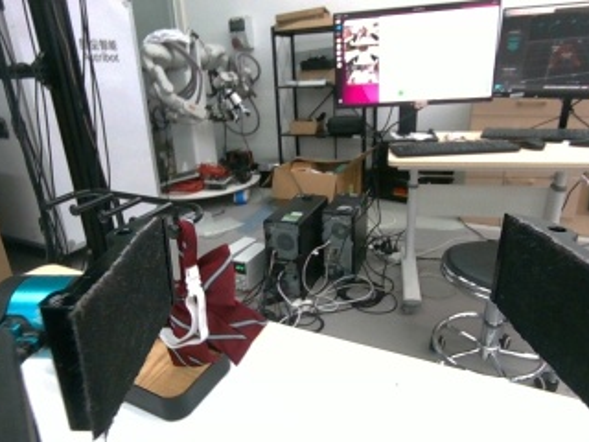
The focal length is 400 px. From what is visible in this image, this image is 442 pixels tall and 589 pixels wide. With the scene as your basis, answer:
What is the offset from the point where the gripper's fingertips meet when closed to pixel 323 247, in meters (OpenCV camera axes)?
(0.124, 0.117, 1.748)

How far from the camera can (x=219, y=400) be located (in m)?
0.402

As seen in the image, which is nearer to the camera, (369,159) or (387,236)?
(387,236)

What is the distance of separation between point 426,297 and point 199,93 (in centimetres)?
212.6

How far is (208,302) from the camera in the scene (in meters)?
0.367

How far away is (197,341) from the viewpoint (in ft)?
1.217

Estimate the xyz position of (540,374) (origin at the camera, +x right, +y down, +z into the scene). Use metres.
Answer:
(0.706, 0.442, 1.150)

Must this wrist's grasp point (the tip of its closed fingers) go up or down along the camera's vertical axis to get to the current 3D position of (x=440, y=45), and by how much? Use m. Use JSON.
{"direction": "up", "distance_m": 0.691}

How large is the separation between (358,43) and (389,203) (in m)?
1.526

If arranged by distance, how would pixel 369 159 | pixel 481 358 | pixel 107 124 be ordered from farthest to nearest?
pixel 369 159 > pixel 107 124 > pixel 481 358

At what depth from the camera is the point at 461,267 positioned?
1.077m

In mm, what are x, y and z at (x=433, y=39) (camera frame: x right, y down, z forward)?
(539, -705, 1551)

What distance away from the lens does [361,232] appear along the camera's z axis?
6.339 ft

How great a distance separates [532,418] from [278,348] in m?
0.263

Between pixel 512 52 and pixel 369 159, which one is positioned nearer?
pixel 512 52

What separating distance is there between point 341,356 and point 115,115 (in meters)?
2.112

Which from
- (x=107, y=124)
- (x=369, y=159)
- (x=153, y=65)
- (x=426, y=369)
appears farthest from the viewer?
(x=369, y=159)

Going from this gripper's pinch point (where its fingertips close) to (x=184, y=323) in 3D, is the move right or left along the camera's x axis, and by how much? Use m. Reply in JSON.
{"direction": "left", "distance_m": 0.115}

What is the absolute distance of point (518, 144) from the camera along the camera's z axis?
149.1 centimetres

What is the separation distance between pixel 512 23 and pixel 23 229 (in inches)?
98.65

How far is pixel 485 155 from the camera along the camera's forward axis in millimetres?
1377

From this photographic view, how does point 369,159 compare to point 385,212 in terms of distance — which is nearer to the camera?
point 385,212

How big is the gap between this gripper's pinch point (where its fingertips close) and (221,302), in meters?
0.269

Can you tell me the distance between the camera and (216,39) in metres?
3.403

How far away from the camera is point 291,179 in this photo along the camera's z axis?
9.266ft

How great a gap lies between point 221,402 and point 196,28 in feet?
11.970

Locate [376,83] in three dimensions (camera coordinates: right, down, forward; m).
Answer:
(0.334, -0.560, 1.634)
